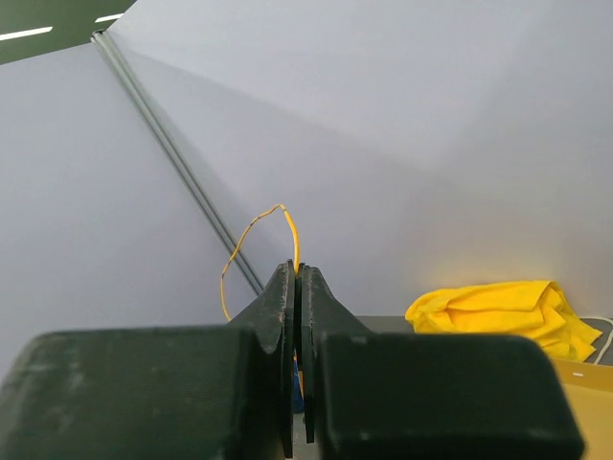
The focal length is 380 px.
The estimated depth of the point at x=413, y=150 from the camera is 71.0 cm.
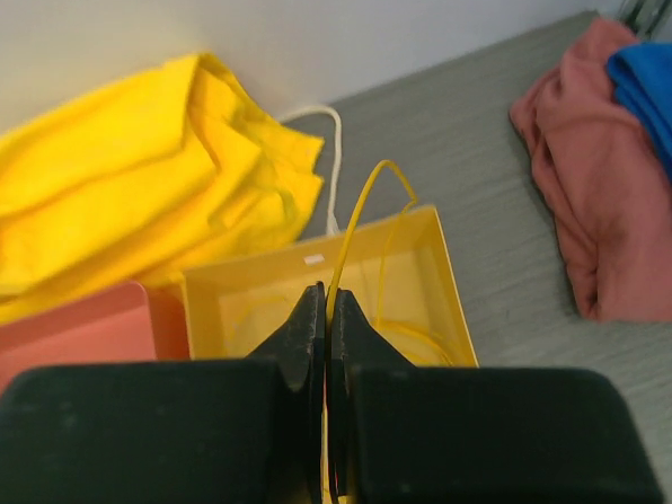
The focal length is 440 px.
The estimated depth of the point at x=538, y=272 from the camera is 33.5 cm.
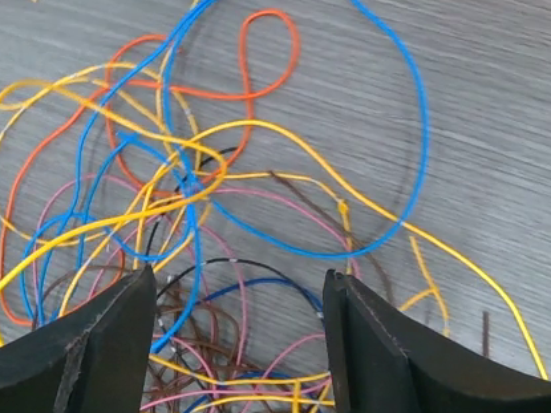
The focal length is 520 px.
The estimated depth of the point at x=501, y=68 from the camera is 24.0 cm.
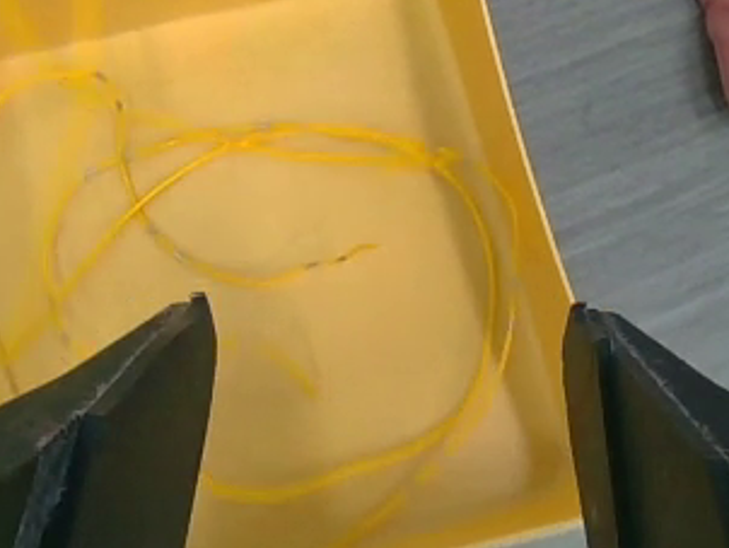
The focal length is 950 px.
The estimated depth of the point at x=336, y=32 from the camera is 33.2 cm.
